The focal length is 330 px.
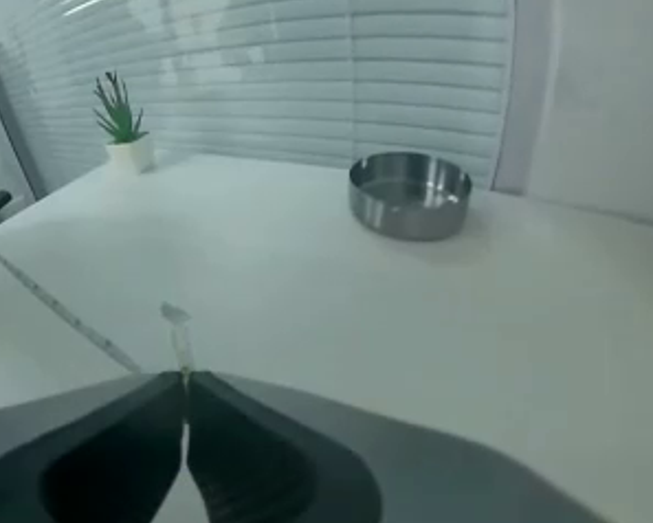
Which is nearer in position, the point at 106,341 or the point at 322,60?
the point at 106,341

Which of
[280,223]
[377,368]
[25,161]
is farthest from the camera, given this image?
[25,161]

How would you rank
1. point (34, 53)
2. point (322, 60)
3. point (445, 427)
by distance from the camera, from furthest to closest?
point (34, 53) > point (322, 60) > point (445, 427)

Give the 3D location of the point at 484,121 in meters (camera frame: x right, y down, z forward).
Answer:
(0.165, -0.130, 0.329)

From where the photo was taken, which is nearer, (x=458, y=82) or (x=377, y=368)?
(x=377, y=368)

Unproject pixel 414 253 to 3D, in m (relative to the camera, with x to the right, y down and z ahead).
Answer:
(0.064, -0.005, 0.258)

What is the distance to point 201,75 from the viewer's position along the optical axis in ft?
1.210

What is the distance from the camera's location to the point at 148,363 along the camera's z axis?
17.0cm

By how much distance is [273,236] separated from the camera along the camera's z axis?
27.0 centimetres

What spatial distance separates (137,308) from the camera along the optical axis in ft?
0.658

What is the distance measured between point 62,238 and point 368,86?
359 mm

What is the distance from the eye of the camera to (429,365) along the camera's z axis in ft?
0.614

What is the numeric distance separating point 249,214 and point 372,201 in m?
0.107

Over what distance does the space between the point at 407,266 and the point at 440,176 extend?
0.381 ft

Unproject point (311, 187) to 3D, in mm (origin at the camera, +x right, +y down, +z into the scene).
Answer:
(-13, -72, 330)

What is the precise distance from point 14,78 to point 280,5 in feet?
2.206

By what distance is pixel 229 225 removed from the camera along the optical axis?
0.280 metres

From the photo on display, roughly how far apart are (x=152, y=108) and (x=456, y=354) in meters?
0.484

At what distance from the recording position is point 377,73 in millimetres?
327

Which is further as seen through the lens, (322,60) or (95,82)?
(95,82)

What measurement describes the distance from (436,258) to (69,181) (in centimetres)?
79.6

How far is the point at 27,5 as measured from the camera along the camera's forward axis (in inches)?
12.60

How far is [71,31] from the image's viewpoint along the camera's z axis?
0.351 metres
